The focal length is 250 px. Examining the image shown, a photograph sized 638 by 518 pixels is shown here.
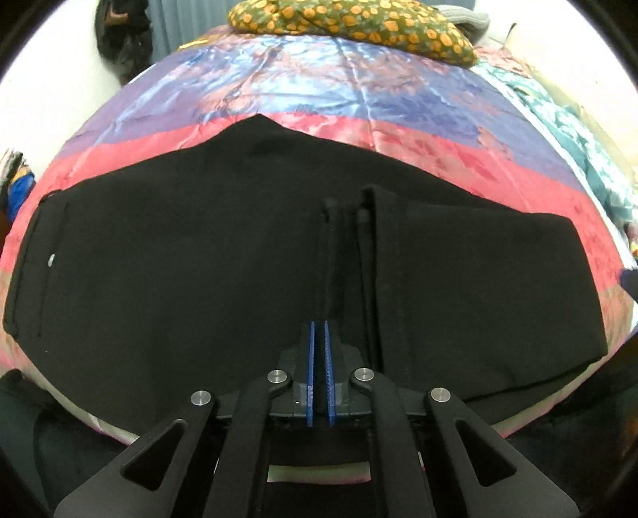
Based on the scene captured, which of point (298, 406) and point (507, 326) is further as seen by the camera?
point (507, 326)

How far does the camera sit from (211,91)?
319 mm

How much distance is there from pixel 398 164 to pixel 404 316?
0.427 feet

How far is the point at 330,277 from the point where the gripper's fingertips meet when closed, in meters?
0.031

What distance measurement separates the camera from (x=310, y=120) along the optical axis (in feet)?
0.874

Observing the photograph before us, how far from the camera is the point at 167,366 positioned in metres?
0.115

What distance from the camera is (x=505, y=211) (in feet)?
0.611

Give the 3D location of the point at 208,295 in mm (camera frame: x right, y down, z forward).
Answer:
(-62, 18, 134)

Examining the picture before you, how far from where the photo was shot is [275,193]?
0.172 meters

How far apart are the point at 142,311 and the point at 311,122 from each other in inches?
10.41

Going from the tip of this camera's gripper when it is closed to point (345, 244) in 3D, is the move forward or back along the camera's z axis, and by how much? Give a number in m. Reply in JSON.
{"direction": "forward", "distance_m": 0.023}

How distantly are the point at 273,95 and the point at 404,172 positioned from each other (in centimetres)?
25.2

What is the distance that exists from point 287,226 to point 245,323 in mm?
67

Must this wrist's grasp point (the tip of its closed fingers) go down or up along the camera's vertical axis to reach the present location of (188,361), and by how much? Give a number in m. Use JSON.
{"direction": "down", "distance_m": 0.020}

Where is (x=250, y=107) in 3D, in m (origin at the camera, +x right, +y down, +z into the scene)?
(-0.090, -0.216, 0.283)

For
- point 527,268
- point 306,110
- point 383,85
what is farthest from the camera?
point 383,85

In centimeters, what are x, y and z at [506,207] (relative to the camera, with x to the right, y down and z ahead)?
(20.1, -6.0, 19.8)

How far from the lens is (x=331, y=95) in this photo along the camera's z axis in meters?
0.312

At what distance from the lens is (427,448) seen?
0.054 metres

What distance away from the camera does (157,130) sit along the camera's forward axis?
26.3 centimetres

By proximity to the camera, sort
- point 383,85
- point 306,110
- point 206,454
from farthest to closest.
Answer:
point 383,85 → point 306,110 → point 206,454

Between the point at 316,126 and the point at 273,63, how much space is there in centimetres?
31.7

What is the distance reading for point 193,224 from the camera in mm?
158

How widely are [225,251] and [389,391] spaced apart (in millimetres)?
123

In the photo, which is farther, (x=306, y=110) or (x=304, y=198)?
(x=306, y=110)

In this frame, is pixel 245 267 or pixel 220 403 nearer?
pixel 220 403

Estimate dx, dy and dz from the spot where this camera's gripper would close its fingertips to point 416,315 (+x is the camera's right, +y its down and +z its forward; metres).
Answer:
(0.059, -0.005, 0.004)
